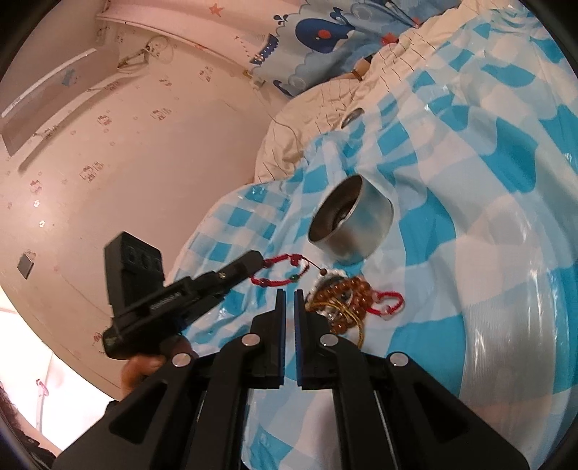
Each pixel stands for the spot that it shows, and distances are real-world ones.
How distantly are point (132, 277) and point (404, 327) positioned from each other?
245 millimetres

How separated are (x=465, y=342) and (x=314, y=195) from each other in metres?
0.36

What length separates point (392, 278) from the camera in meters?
0.17

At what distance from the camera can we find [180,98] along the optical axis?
1045 mm

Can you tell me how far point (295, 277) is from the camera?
13.00 inches

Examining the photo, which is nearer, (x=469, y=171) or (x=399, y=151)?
(x=469, y=171)

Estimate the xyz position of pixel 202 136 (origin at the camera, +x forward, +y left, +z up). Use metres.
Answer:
(1.070, 0.490, 0.594)

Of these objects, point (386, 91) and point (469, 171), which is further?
point (386, 91)

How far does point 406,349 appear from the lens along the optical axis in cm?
12.2

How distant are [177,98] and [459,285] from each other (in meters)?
1.54

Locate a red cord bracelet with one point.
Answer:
(285, 270)

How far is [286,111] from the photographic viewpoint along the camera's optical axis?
3.072ft

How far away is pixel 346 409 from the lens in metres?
0.04

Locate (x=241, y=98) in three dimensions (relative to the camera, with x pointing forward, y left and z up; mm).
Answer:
(1127, 298, 881)

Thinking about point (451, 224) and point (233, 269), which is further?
point (233, 269)

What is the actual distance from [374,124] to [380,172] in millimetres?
272

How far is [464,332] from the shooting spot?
0.09m

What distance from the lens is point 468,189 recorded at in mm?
119
